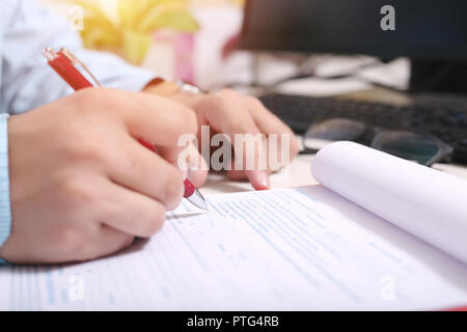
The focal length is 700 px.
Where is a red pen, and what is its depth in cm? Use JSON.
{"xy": [80, 81], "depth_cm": 44.6}
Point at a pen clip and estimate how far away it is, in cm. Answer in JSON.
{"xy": [71, 60], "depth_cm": 44.1}
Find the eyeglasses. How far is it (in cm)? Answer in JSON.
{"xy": [379, 140], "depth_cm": 56.0}
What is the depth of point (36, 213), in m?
0.371
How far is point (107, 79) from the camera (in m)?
0.730
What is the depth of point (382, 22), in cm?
75.8
